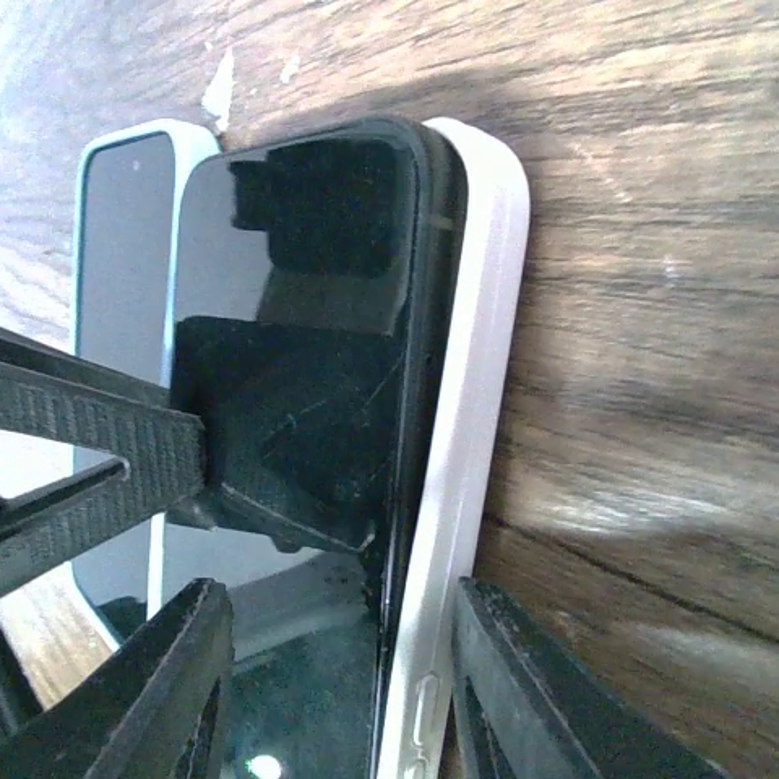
Input: If you covered the left half of this photo with your hand, would most of the phone at (133, 171) still be visible?
Output: no
Input: If the image were flipped top to bottom before planning, on which side, right or left, would the phone at (133, 171) appear?
Output: left
